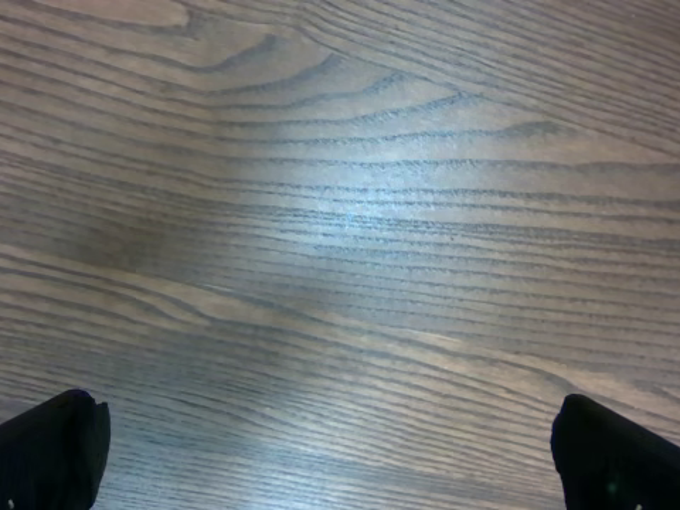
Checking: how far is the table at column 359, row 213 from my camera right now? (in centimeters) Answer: Roughly 22.4 centimeters.
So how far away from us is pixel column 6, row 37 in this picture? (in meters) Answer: That's 0.191 meters.
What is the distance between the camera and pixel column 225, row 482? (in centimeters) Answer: Estimated at 22.5 centimeters.
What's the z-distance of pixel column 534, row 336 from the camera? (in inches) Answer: Close to 9.7 inches.
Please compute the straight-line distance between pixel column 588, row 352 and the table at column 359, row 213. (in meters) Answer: About 0.147 meters.
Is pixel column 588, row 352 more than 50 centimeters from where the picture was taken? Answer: nope
